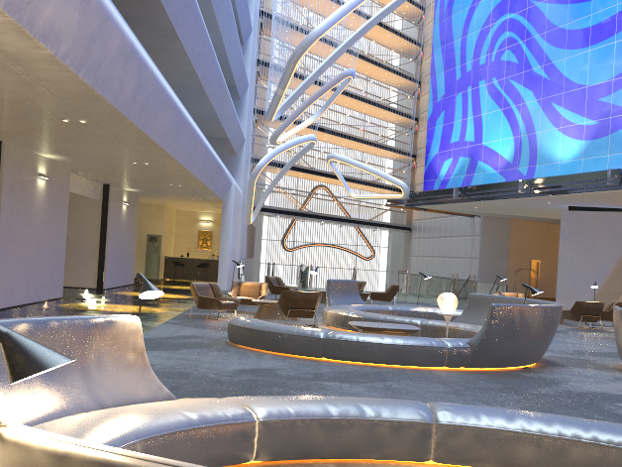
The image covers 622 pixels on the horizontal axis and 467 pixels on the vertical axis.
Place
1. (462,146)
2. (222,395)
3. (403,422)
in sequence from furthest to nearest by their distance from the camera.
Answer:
(462,146), (222,395), (403,422)

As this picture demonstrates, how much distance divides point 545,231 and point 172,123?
124 ft

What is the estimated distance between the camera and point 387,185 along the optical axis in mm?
59104

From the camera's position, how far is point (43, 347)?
7.34 feet

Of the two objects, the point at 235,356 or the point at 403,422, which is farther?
the point at 235,356

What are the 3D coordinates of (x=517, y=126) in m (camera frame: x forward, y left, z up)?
(35.88, -8.23, 4.27)

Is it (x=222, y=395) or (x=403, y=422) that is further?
(x=222, y=395)

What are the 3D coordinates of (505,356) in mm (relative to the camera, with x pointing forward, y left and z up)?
(12961, -2816, -1786)

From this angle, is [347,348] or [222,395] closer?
[222,395]

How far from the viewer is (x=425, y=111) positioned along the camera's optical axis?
200 feet

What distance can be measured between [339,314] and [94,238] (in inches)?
495

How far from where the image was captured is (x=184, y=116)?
17.9 metres

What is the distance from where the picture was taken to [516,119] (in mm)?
35982

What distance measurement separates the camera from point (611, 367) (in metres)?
14.6

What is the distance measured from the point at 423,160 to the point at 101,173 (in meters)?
38.8

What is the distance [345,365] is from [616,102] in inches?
837

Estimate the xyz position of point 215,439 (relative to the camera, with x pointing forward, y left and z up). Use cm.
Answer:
(577, 63, -137)

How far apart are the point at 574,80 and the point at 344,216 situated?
2368cm

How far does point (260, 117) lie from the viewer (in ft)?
156

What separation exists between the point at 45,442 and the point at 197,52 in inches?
778

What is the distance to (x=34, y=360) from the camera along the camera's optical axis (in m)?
2.19

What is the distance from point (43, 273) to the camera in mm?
20720

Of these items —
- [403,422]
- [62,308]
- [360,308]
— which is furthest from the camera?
[360,308]
